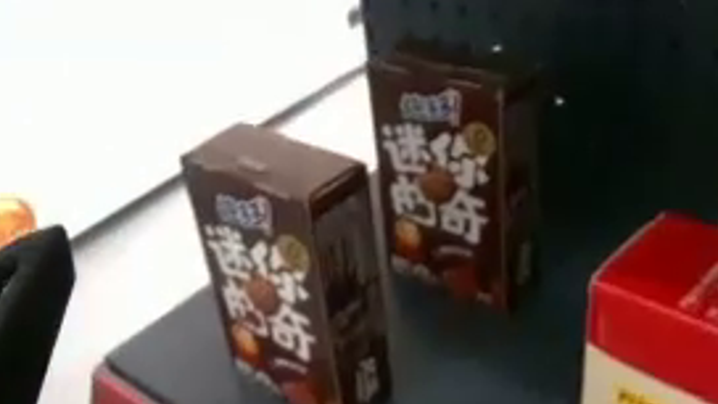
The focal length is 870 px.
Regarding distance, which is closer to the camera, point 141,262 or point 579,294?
point 579,294

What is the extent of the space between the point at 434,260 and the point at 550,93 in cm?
13.7

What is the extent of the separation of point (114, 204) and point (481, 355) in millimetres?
2005

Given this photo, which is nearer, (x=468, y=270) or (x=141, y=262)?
(x=468, y=270)

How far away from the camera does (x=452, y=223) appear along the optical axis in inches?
20.63

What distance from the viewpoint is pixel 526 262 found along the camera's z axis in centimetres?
53.5

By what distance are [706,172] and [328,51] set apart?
247.7 centimetres

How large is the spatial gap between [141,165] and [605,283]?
222.3cm

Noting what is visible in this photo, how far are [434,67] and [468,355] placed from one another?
16.5 cm

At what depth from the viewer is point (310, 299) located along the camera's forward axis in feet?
1.37

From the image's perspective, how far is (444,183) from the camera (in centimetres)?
51.2

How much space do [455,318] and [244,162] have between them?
0.18 meters

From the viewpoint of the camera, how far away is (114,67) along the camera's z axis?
2334 mm

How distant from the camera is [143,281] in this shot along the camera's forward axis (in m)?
2.17

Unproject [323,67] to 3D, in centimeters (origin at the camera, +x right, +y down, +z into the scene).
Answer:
(-11.1, -43.5, 292.7)

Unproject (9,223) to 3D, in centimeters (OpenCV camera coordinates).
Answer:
(-82.9, 5.2, 205.4)

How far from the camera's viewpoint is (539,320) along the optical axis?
521 millimetres

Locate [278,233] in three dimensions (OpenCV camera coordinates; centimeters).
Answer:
(-3.7, 1.6, 41.0)

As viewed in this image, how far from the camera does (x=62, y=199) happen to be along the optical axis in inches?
87.90

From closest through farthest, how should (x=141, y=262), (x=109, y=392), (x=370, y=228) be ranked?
(x=370, y=228), (x=109, y=392), (x=141, y=262)

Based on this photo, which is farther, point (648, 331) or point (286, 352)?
point (286, 352)

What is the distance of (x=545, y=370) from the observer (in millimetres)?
483

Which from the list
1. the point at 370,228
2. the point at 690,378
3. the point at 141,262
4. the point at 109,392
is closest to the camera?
the point at 690,378
